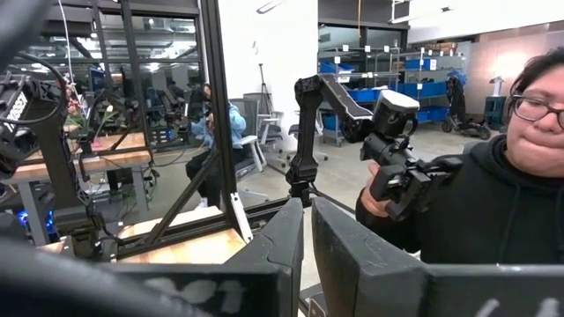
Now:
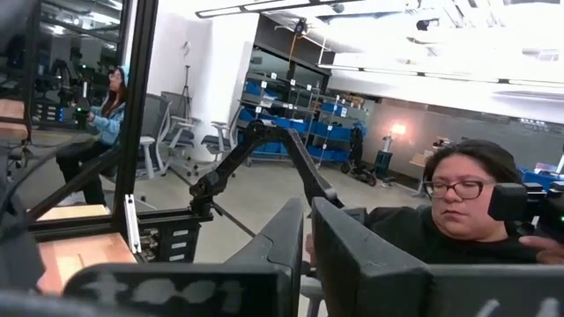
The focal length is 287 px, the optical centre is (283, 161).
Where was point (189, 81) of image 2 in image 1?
[265, 78]
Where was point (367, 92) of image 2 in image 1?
[458, 34]
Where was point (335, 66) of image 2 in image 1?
[412, 16]
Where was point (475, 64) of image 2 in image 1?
out of view
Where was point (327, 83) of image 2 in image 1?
[406, 38]
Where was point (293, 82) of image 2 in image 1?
[367, 48]
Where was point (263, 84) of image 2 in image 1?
[337, 60]
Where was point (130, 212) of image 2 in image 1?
[238, 209]
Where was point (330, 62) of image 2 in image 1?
[406, 14]
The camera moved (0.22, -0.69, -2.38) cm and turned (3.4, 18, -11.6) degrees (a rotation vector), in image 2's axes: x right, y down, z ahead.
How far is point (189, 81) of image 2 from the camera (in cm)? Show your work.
Match in image 1: (265, 78)
Lens distortion: small
Corrected for the turn = (265, 78) rotated by (-3.4, -18, 11.6) degrees = (188, 80)
Disparity in x = 188 − 189 = -1 px, too small to triangulate
Estimated depth ≈ 439.7 cm
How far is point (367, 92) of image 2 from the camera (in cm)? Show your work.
Match in image 1: (458, 34)
Lens distortion: small
Corrected for the turn = (458, 34) rotated by (-3.4, -18, 11.6) degrees = (366, 92)
Disparity in x = 366 − 367 = -1 px, too small to triangulate
Estimated depth ≈ 531.9 cm
